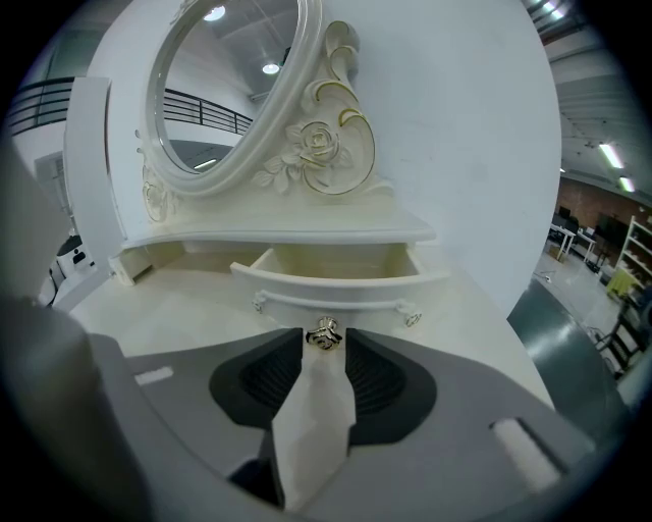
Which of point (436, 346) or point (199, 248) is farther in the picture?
point (199, 248)

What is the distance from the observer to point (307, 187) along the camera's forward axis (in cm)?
25.0

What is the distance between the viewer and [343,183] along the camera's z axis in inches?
9.14

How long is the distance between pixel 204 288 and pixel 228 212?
0.529ft

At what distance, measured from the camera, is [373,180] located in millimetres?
230

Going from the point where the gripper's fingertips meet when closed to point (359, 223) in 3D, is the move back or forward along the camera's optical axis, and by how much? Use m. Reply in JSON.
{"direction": "forward", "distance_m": 0.052}

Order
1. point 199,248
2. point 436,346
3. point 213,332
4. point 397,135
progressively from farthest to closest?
1. point 199,248
2. point 397,135
3. point 213,332
4. point 436,346

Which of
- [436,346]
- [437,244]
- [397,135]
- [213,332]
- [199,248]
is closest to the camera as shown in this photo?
[436,346]

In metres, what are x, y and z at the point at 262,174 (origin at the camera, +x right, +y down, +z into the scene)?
(-0.118, -0.153, 0.249)

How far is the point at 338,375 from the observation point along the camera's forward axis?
0.371 feet

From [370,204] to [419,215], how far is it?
0.332ft

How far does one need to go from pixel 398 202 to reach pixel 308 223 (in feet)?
0.603

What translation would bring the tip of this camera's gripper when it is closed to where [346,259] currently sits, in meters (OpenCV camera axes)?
(0.030, -0.052, 0.071)

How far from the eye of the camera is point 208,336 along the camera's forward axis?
144mm

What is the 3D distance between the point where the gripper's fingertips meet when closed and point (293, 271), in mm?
105

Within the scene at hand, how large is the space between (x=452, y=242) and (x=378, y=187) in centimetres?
20.0

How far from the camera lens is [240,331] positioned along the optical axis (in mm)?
155

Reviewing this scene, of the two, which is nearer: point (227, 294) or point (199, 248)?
point (227, 294)

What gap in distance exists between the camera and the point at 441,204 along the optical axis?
24.2 centimetres

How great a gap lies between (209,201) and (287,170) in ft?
0.650

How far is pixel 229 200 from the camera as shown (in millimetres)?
277

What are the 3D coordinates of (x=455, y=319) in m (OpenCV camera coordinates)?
(0.154, 0.073, 0.145)

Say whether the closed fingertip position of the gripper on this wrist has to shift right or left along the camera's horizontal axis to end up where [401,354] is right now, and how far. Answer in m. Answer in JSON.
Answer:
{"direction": "right", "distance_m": 0.044}

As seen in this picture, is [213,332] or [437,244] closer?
[213,332]

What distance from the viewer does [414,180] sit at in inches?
9.30

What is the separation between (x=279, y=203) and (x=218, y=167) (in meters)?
0.144

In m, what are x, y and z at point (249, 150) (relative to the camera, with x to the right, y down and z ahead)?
(-0.133, -0.185, 0.215)
